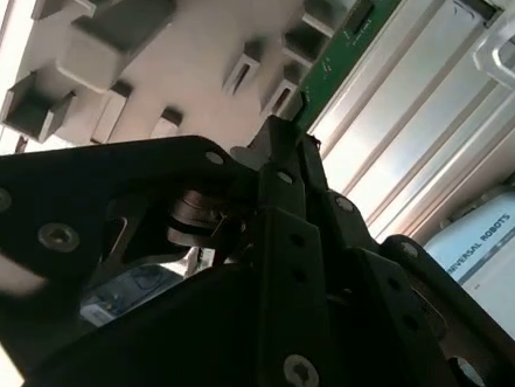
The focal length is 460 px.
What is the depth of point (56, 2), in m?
0.333
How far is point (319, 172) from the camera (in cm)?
14.8
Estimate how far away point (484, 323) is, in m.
0.105
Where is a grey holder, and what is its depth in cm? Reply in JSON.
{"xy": [30, 113], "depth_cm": 38.0}
